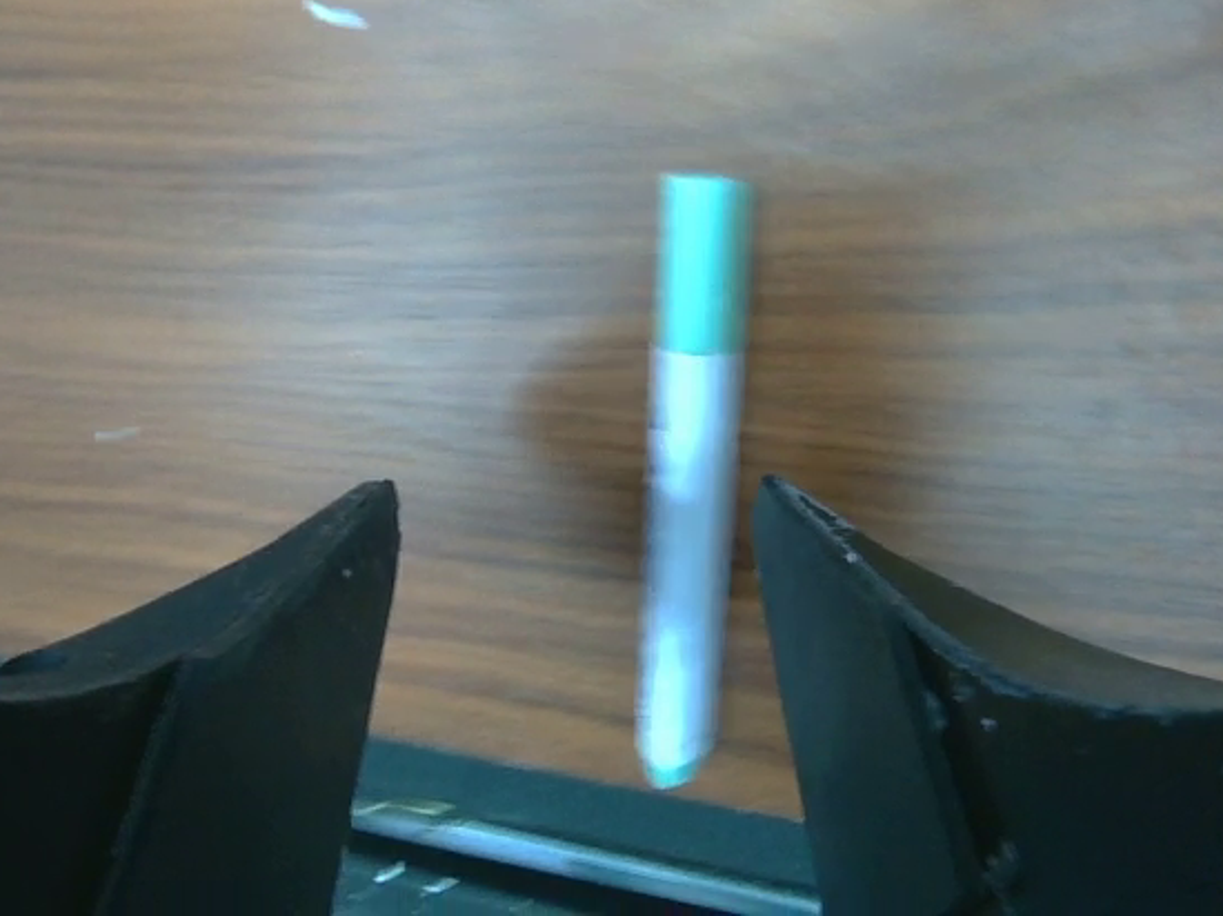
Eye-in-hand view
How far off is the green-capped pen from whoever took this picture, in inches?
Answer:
6.5
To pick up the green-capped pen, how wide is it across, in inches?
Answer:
0.6
